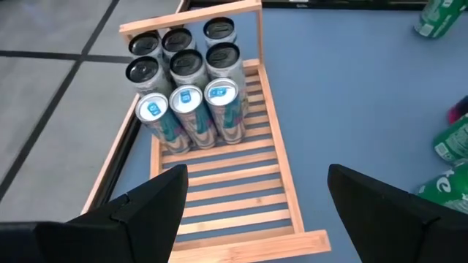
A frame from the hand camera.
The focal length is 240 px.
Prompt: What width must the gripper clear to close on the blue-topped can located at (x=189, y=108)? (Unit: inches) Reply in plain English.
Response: In reality, the blue-topped can located at (x=189, y=108) is 1.9 inches wide.

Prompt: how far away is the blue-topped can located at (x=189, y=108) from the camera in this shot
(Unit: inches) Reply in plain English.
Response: The blue-topped can located at (x=189, y=108) appears at a camera distance of 13.9 inches.

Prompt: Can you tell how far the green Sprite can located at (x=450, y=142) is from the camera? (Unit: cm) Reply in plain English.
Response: From where the picture was taken, the green Sprite can located at (x=450, y=142) is about 37.1 centimeters away.

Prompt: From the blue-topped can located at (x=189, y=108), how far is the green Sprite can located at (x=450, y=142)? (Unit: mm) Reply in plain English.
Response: The actual distance between the blue-topped can located at (x=189, y=108) and the green Sprite can located at (x=450, y=142) is close to 414 millimeters.

